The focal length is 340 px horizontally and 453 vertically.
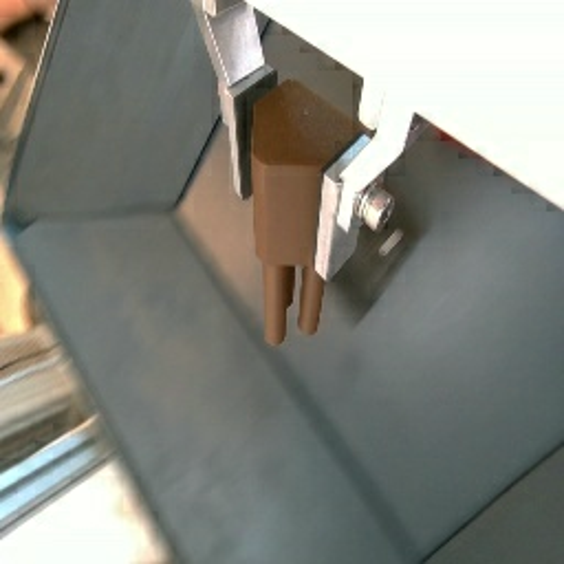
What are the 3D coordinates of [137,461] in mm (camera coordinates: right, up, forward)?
(-168, -165, 417)

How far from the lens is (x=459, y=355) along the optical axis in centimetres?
38.3

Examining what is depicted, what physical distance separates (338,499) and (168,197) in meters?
0.400

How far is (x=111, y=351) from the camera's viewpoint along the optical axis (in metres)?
0.457

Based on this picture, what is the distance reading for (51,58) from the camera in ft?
1.366

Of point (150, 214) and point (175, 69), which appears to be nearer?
point (175, 69)

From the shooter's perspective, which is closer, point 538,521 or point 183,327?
point 538,521

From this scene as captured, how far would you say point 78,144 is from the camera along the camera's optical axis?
47.2cm

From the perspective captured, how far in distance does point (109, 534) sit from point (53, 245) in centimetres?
31.2

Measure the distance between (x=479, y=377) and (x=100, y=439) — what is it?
1.574ft

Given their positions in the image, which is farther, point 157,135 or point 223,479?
point 157,135

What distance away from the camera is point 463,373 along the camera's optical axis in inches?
15.05

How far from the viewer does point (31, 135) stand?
45.3 cm

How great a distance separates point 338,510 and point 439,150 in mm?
341

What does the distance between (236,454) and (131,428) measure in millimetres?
135

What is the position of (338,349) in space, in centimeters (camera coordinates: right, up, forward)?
(8.1, -6.5, 44.4)

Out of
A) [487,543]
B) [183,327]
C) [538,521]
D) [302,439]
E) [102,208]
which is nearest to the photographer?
[538,521]

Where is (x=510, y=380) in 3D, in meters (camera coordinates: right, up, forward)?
(0.251, -0.079, 0.364)

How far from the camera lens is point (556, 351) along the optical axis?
1.131 ft

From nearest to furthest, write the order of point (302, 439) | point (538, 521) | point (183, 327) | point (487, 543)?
point (538, 521), point (487, 543), point (302, 439), point (183, 327)

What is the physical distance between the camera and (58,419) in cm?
88.2

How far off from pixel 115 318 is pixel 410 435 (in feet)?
1.317

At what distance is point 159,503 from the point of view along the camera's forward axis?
1.330ft
